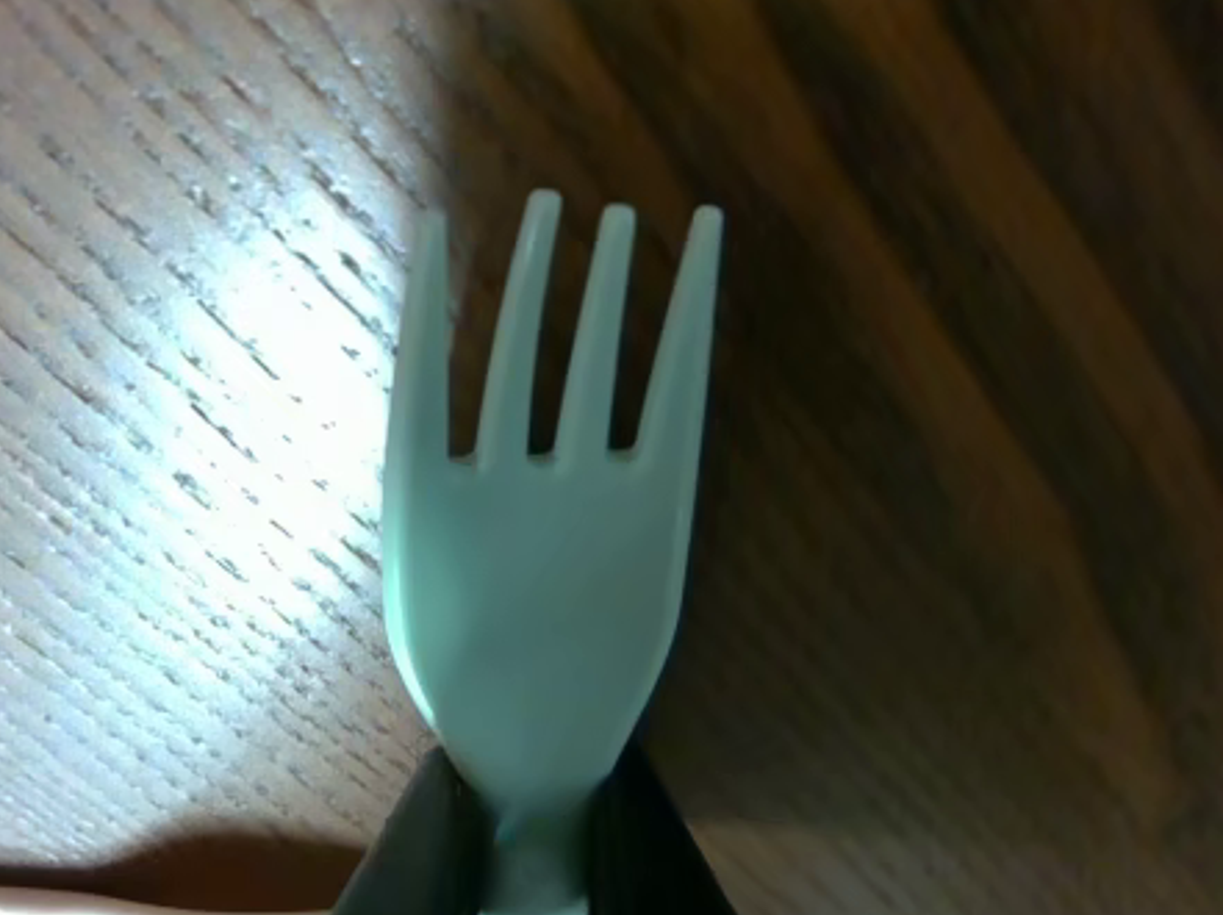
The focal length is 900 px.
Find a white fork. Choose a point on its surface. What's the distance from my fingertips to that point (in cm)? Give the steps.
Where the fingertips would meet: pixel (514, 793), depth ≈ 9.5 cm
White fork: pixel (536, 542), depth ≈ 7.3 cm
Forward = object depth - fingertip depth = 7.3 - 9.5 = -2.2 cm
Right of the fingertips ≈ 0.2 cm
Down from the fingertips ≈ -2.8 cm
Total distance = √(forward² + right² + down²) = √((-2.2)² + 0.2² + (-2.8)²) = 3.6 cm
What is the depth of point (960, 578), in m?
0.079
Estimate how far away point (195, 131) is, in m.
0.065
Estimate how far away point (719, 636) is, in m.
0.085
